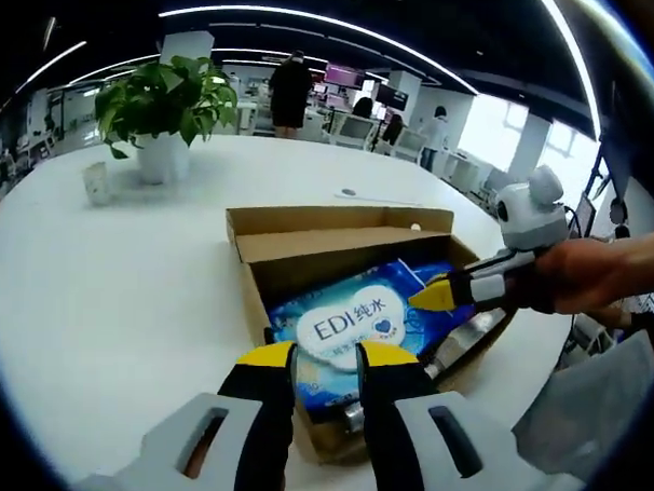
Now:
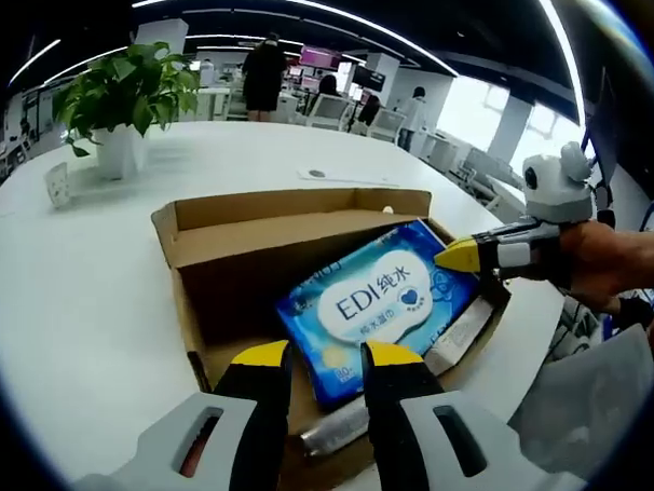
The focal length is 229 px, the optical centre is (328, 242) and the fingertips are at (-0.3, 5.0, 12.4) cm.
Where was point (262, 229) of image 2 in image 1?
[309, 238]
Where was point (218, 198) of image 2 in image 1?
[265, 208]
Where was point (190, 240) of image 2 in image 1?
[248, 243]
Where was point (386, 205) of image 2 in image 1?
[414, 222]
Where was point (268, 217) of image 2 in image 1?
[310, 229]
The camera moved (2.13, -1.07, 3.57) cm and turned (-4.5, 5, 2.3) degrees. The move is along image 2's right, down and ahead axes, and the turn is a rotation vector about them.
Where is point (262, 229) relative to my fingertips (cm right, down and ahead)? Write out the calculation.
Same point in image 1: (309, 238)
Lens distortion: small
With the camera's turn undone = (309, 238) rotated by (4.5, -5, -2.3) degrees = (288, 221)
Disparity in x = 288 - 262 = 26 px
Pixels from centre = 288 - 328 = -40 px
Depth = (focal length * move right - pixels from centre * move ahead) / disparity = (229 * 2.13 - (-40) * 3.57) / 26 = (487.77 - (-142.8)) / 26 = 630.57 / 26 = 24.3 cm
Right of the camera: about -7.2 cm
Down from the camera: about -1.5 cm
From the fingertips = (right, down, depth) - fingertips = (-7.2, -1.5, 24.3) - (-0.3, 5.0, 12.4) = (-6.9, -6.5, 11.9) cm
Between the fingers? no
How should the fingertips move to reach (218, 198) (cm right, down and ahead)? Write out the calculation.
Same point in image 1: (265, 208)
Lens distortion: too large to triangulate
Depth by eye: about 26.8 cm
Right of the camera: about -14.3 cm
Down from the camera: about -5.8 cm
From the fingertips = (right, down, depth) - fingertips = (-14.3, -5.8, 26.8) - (-0.3, 5.0, 12.4) = (-14.0, -10.8, 14.4) cm
Between the fingers? no
